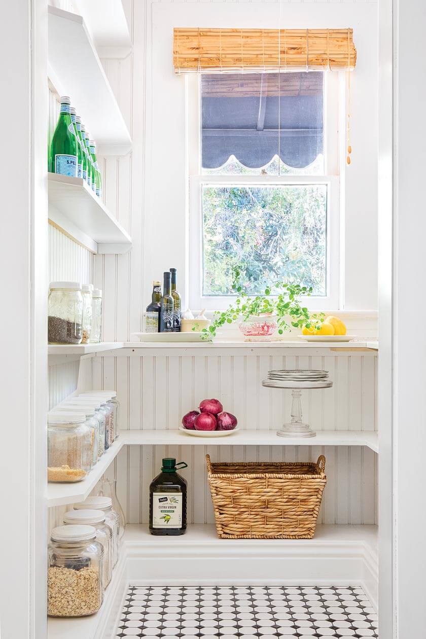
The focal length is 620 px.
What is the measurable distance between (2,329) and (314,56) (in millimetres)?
2150

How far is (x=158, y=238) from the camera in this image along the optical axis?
276 centimetres

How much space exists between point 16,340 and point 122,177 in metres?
1.74

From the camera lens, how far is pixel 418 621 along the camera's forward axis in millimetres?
1168

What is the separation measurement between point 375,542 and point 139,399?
3.73ft

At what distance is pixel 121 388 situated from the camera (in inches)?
107

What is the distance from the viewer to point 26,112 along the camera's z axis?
3.79 ft

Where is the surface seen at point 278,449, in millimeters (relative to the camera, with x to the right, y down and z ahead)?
(288, 575, 2721)

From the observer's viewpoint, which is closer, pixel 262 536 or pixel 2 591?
pixel 2 591

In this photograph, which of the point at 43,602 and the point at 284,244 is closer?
the point at 43,602

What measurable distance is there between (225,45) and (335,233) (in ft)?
3.19

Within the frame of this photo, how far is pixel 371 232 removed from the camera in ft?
9.02

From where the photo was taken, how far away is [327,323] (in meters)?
2.51

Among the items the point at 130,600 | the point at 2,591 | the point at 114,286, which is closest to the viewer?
the point at 2,591

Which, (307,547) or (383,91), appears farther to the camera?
(307,547)

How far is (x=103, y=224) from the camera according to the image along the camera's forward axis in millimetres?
2162

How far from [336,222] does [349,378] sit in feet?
2.35

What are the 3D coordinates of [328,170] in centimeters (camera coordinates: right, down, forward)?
(53, -69, 284)

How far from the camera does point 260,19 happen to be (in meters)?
2.77

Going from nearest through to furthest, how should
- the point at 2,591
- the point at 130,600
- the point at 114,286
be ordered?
the point at 2,591, the point at 130,600, the point at 114,286

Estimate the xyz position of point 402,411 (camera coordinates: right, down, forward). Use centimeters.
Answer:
(37, 18, 119)

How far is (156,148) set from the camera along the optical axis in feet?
9.07

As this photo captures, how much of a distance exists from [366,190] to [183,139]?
0.85 metres
